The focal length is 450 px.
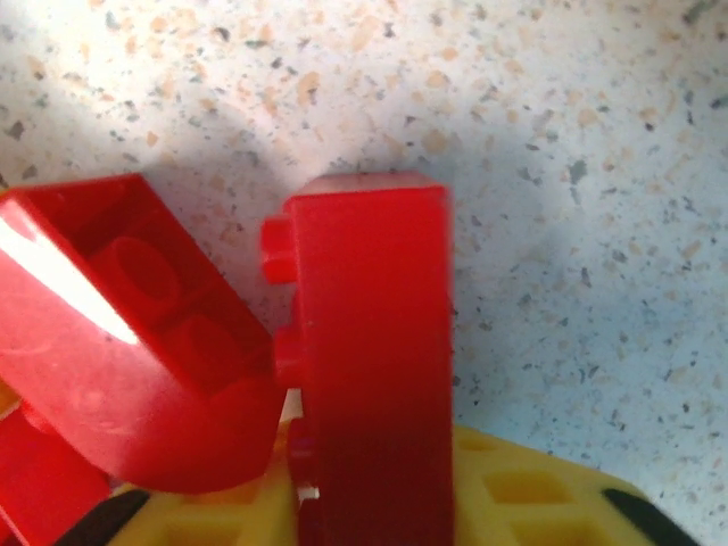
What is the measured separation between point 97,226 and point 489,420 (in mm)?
83

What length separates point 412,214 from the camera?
5.3cm

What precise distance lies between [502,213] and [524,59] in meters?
0.027

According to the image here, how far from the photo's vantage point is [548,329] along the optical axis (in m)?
0.091

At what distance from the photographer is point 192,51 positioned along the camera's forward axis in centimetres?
7.5

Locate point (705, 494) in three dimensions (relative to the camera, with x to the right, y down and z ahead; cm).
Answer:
(8.0, 5.1, 10.4)

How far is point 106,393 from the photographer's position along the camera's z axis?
5.7cm

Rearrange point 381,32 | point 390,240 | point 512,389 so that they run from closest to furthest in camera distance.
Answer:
1. point 390,240
2. point 381,32
3. point 512,389

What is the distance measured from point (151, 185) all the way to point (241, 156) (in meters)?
0.018

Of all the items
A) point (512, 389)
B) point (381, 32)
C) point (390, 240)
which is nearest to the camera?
point (390, 240)

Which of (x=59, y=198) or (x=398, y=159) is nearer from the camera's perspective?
(x=59, y=198)

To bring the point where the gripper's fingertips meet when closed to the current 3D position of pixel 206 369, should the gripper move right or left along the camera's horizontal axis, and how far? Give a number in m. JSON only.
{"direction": "left", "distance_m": 0.024}

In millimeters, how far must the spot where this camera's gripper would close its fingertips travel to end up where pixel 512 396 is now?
32

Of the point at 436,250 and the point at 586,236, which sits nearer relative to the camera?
the point at 436,250

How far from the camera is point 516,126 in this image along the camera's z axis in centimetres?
8.0

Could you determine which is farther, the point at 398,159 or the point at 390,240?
the point at 398,159

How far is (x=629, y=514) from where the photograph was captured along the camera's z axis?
57 mm

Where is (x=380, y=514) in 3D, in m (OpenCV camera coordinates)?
(0.002, 0.035, 0.065)

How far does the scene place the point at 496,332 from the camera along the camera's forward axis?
91 mm

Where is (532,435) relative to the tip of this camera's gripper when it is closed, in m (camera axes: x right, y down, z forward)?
(0.036, 0.000, 0.005)

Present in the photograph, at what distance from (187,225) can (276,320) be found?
0.081ft

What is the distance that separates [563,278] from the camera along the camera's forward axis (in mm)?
88

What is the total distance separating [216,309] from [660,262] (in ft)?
0.280

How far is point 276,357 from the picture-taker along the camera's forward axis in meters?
0.060

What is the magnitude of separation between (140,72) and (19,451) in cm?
6.9

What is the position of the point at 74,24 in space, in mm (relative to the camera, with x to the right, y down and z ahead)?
(-48, -42, 73)
